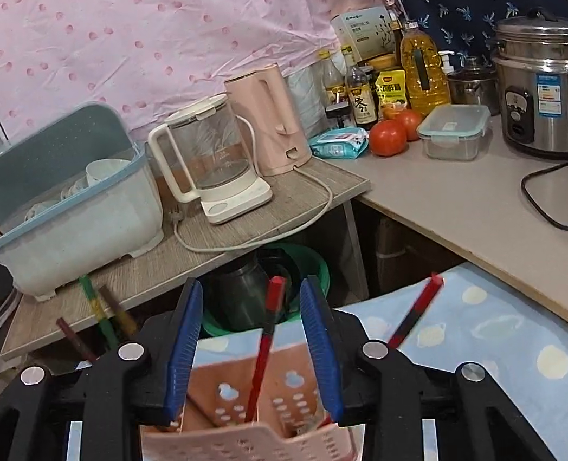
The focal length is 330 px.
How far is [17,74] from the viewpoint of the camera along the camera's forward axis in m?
0.558

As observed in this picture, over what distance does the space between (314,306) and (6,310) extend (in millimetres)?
816

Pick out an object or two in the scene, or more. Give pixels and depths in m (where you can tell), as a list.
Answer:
- red chopstick (263, 350)
- counter (491, 209): 0.464 m
- rice cooker (541, 101)

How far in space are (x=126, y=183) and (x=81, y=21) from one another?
46.1 centimetres

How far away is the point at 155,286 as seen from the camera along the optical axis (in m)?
0.525

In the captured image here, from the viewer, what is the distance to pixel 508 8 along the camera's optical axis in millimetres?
591

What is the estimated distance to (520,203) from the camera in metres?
0.445

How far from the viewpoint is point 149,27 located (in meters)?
0.663

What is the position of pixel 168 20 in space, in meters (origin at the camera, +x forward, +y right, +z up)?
(0.677, -0.275, 0.516)

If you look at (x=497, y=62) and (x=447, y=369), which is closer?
(x=447, y=369)

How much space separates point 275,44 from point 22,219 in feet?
2.649

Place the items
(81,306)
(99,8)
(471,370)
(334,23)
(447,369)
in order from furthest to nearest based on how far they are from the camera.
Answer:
(334,23)
(99,8)
(81,306)
(447,369)
(471,370)

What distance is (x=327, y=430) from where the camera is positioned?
21.7cm

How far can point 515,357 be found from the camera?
0.291 meters

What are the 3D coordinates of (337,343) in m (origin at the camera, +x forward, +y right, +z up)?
(0.088, 0.015, -0.031)

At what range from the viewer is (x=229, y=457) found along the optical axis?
0.222m

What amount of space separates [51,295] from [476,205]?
0.829 meters

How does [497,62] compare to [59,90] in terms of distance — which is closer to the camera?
[497,62]
